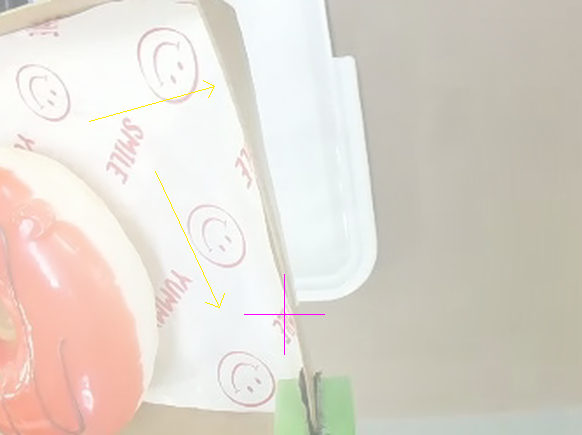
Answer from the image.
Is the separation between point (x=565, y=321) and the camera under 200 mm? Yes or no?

no

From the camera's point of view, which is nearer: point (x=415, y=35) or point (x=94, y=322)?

Closer: point (x=94, y=322)

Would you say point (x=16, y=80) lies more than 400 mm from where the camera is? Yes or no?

no

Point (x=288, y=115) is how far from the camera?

Point (x=288, y=115) sits about 464 mm away.

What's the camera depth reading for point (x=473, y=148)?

Close to 449 mm.

